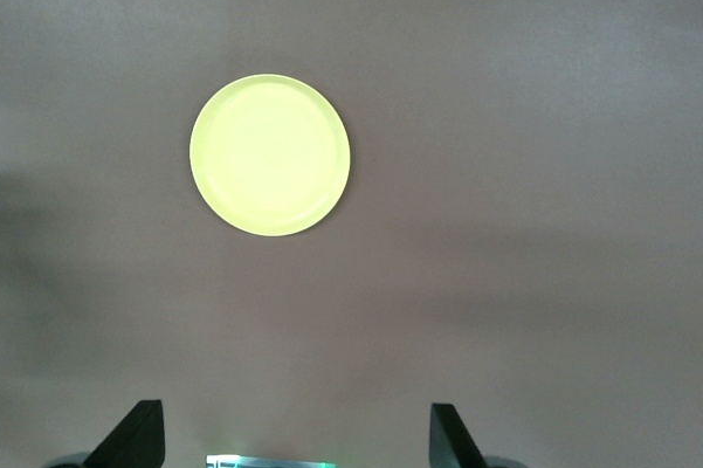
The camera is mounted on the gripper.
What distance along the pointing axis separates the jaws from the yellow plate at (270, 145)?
approx. 38.7 centimetres
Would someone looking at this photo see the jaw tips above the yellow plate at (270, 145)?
no
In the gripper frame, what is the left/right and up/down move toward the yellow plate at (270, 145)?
5.7 centimetres left, 13.8 centimetres up
